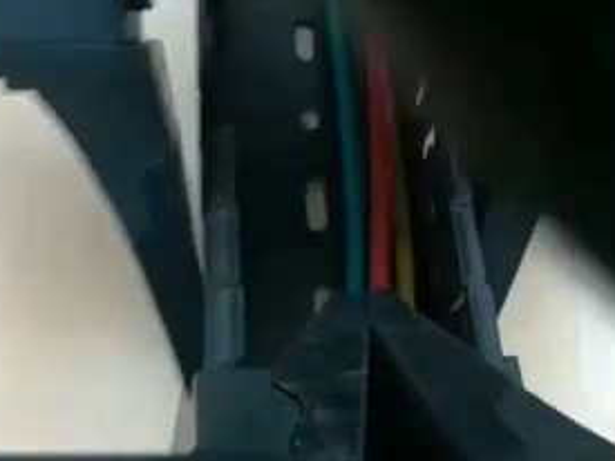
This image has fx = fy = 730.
Query: what is distance between point column 25, row 5 and point column 464, row 253
(Unit: inches)
Result: The segment joining point column 25, row 5 and point column 464, row 253 has a length of 3.5 in.
Query: what is distance between point column 419, row 446 and point column 488, row 441
(Unit: inches)
Result: The segment joining point column 419, row 446 and point column 488, row 441 has a length of 0.5 in.
Query: what is distance between point column 332, row 137 and point column 262, row 401
(Unit: inches)
Result: The segment joining point column 332, row 137 and point column 262, row 401 has a length of 3.4 in.
Query: Estimate the camera's range to point column 569, row 276. (Unit: inches)
Result: Looking through the camera, point column 569, row 276 is about 7.2 in away.
